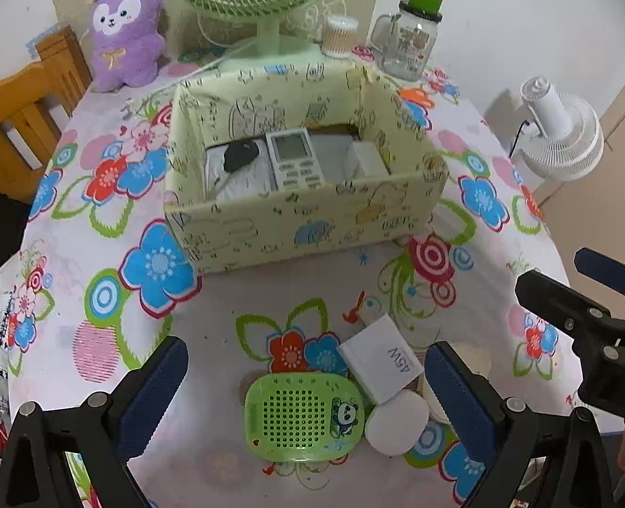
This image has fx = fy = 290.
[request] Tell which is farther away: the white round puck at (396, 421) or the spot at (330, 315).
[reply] It would be the spot at (330, 315).
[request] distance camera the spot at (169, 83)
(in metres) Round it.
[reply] About 0.35m.
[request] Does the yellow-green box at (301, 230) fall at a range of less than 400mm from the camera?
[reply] Yes.
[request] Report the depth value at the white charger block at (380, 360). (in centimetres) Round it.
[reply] About 20cm from the camera.
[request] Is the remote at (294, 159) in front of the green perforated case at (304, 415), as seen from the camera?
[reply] No.
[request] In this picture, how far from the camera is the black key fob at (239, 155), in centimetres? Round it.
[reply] Its depth is about 24cm.
